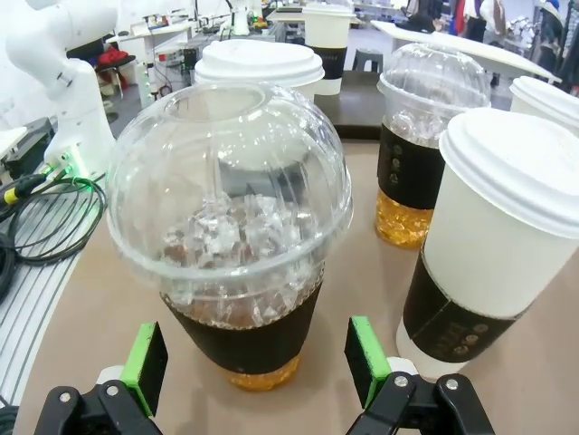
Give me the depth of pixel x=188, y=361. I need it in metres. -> Close to 0.211 metres.
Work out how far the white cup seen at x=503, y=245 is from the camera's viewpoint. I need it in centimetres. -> The white cup seen at x=503, y=245 sits about 10.9 centimetres away.
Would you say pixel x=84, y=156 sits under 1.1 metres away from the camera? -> Yes.
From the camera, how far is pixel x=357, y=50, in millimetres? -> The depth is 2971 millimetres.
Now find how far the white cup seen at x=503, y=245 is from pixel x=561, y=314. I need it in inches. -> roughly 8.8 inches
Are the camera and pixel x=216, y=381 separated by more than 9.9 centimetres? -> Yes.
